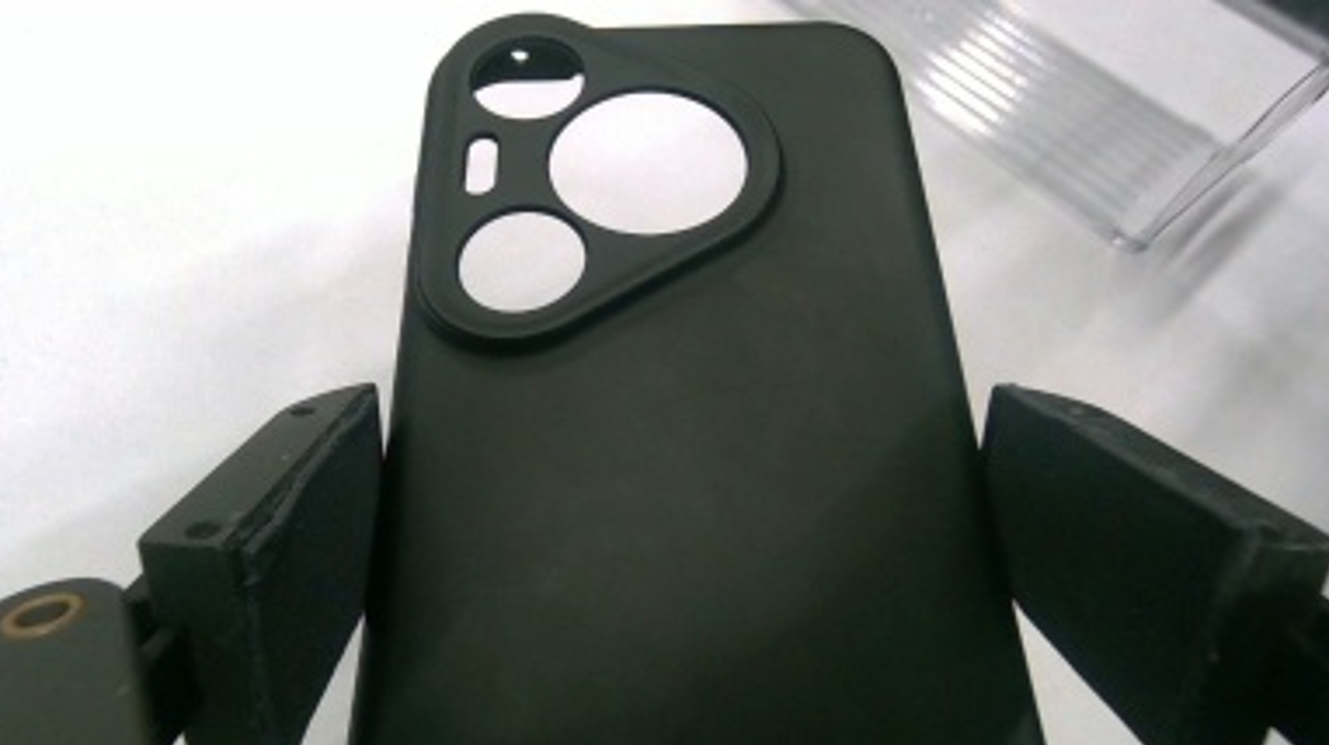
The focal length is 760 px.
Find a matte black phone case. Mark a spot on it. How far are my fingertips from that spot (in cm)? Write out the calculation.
Where the fingertips would meet: at (669, 431), depth ~ 11.2 cm
Matte black phone case: at (690, 645), depth ~ 7.7 cm
Ahead = object depth - fingertip depth = 7.7 - 11.2 = -3.5 cm
Right of the fingertips ~ -0.1 cm
Down from the fingertips ~ 2.1 cm
Distance = sqrt(ahead**2 + right**2 + down**2) = sqrt((-3.5)**2 + (-0.1)**2 + 2.1**2) = 4.1 cm
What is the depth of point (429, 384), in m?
0.09
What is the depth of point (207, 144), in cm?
21.4
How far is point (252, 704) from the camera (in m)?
0.06
